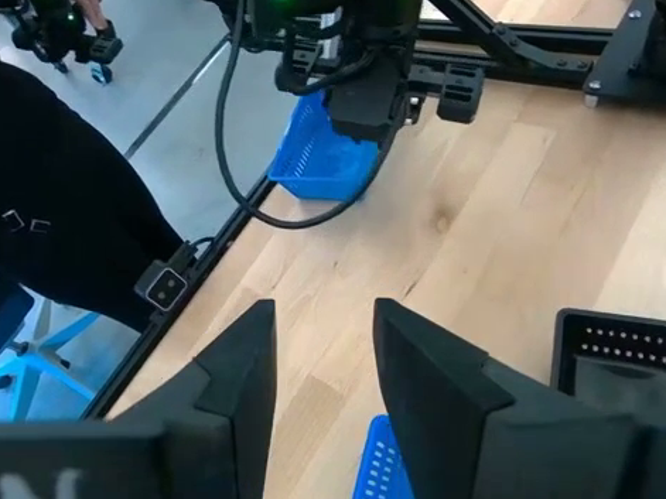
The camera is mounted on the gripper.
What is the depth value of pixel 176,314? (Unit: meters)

0.543 meters.

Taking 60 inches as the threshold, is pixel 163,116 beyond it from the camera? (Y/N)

Y.

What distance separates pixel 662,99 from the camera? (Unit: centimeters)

46.5 centimeters.

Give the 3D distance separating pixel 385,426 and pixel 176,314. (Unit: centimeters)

29.6 centimeters.

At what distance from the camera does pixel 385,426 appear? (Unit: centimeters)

37.0 centimeters.

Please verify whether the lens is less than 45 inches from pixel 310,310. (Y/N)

Y.

